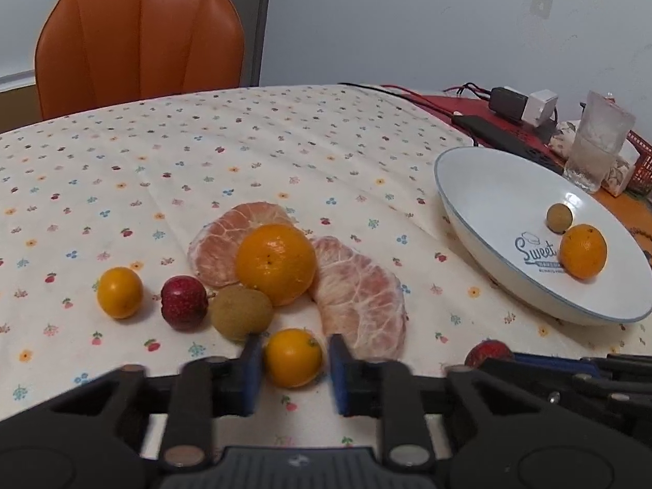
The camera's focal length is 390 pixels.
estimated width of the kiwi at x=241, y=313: 27 mm.
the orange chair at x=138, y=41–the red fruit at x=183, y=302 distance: 827 mm.
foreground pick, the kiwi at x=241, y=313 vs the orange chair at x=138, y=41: The kiwi.
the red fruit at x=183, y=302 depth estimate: 164 mm.
